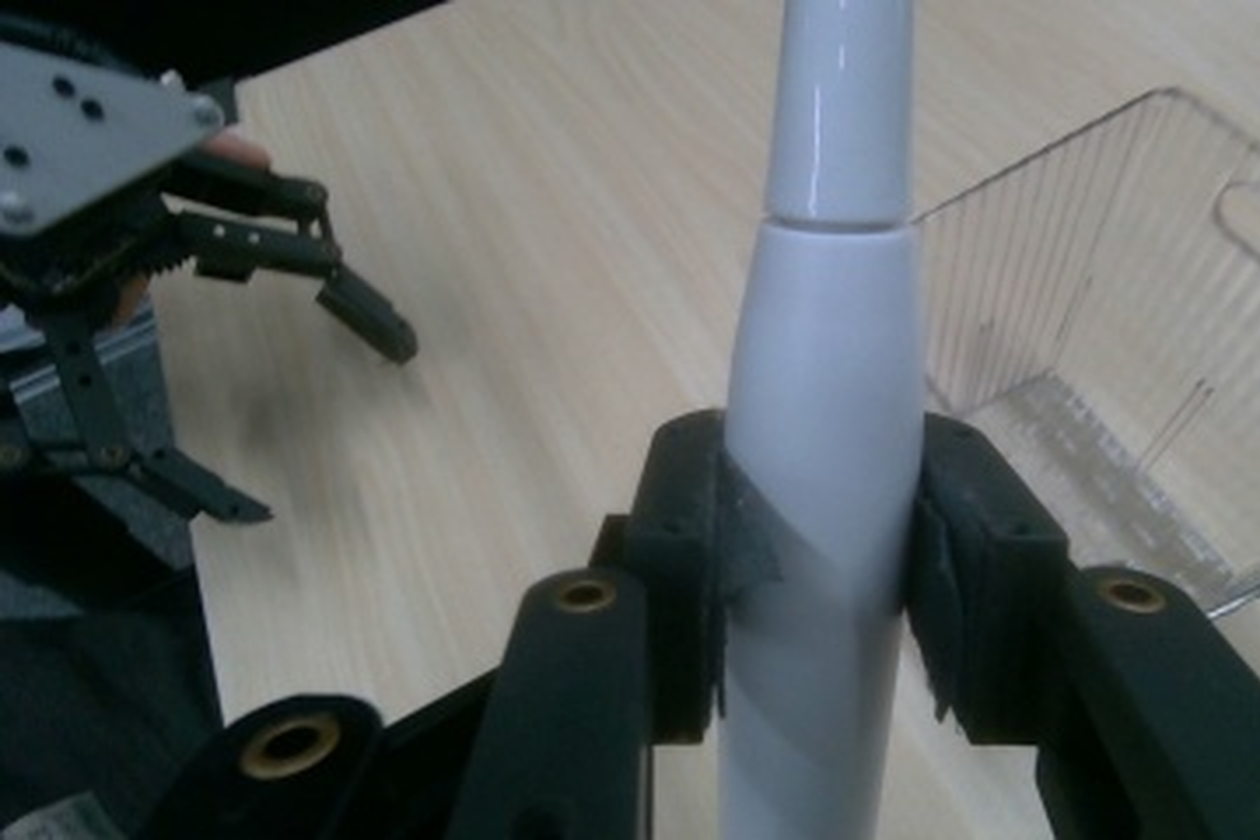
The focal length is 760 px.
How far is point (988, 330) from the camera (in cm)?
24.4
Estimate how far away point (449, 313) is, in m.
0.33
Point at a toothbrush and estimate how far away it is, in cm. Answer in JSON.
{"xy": [827, 355], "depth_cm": 8.0}
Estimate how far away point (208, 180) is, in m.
0.26
